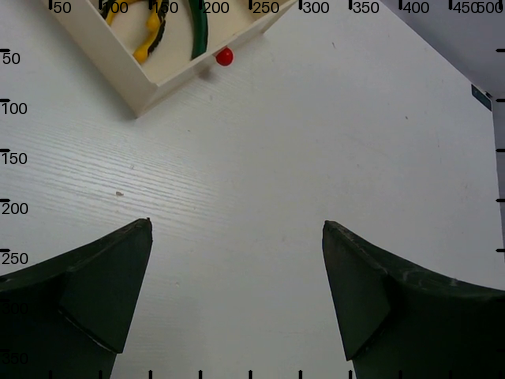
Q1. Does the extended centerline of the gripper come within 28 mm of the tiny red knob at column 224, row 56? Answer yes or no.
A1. No

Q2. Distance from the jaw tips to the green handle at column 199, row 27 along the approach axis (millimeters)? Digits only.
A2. 282

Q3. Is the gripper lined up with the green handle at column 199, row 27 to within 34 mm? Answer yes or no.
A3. No

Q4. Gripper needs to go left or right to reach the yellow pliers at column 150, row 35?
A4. left

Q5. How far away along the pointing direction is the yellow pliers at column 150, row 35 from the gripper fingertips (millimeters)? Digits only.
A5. 242

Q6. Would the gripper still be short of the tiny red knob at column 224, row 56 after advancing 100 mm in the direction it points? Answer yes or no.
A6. Yes

